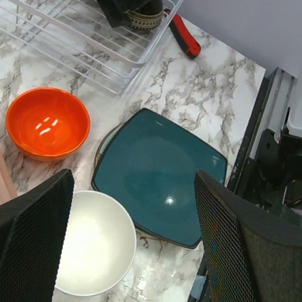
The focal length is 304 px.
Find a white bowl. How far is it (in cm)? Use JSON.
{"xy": [94, 243], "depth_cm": 40.1}
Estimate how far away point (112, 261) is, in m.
0.381
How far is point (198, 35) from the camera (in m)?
0.714
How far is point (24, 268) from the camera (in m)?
0.091
